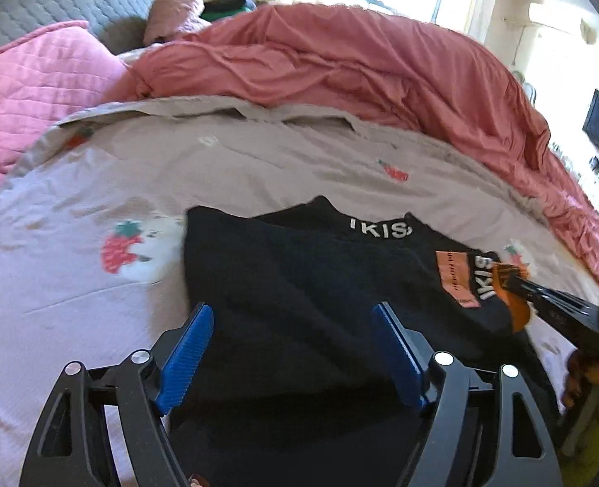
### Range to point [184, 276]?
Roughly 18.1 cm

### Tell me how far into the scene point [332, 90] sits, measured from the camera.
Roughly 49.9 cm

### What depth would a depth sensor at the camera report for point [355, 307]?
Roughly 18.6 cm

### Does point [261, 201] appear closer to the camera than point [105, 323] in this picture?
No

### From the camera, how far is point [401, 294]?
Roughly 20.9 cm

### Distance, point [332, 90] to point [355, 307]?
Roughly 50.2 cm

### Find the depth of point [484, 122].
Roughly 53.9 cm

